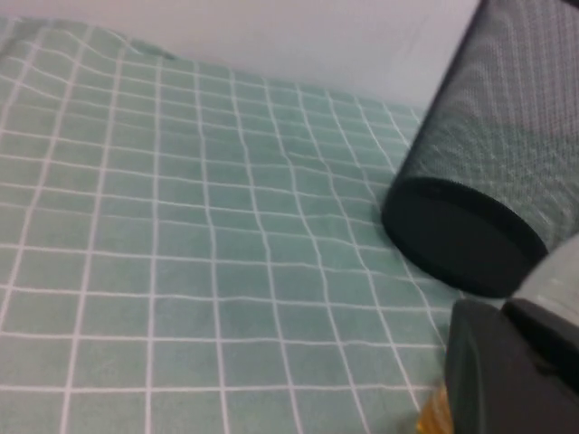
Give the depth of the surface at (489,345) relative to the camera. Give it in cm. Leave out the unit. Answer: 8.8
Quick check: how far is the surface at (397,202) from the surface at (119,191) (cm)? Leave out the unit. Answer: 26.2
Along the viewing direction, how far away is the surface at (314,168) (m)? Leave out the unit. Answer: 0.598
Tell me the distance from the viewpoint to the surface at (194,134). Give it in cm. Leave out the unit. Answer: 58.5
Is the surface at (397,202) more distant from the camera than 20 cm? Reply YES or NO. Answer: YES
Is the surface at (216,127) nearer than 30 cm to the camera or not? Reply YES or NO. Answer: NO
